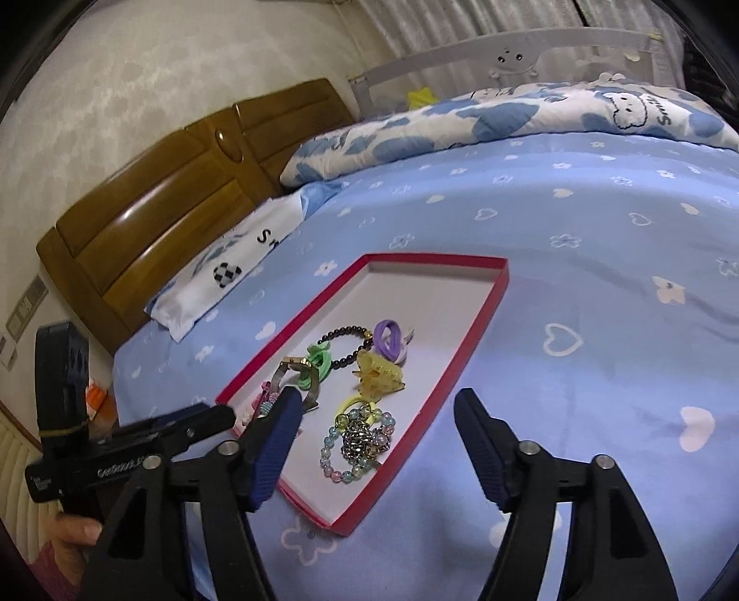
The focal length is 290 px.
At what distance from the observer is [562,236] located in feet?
0.958

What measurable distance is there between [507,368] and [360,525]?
0.533ft

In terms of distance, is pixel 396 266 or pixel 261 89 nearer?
pixel 396 266

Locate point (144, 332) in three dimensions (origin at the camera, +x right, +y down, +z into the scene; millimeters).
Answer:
(-717, 51, 665)

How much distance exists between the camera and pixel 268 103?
3.422 ft

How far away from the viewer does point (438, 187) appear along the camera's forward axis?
563 millimetres

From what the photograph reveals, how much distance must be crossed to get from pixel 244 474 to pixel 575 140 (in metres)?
0.916

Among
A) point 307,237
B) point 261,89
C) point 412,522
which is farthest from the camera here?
point 261,89

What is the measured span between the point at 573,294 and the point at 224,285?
0.698 meters

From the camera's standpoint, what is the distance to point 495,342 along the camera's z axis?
23.3 cm

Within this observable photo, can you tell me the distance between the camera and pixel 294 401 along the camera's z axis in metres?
0.104

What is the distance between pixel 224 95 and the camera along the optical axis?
908 millimetres

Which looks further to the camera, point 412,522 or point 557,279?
point 557,279

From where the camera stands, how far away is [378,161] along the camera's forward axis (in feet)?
3.013

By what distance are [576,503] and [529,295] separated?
9.16 inches

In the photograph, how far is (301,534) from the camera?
6.16 inches

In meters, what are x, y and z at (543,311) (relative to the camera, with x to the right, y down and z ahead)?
(0.157, -0.004, 0.233)

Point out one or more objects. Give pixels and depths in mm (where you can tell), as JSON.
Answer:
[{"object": "pastel bead bracelet", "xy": [358, 439]}, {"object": "purple hair tie", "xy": [390, 338]}, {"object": "yellow hair clip", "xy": [377, 368], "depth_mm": 221}, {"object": "blue bedsheet", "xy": [601, 324], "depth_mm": 191}]
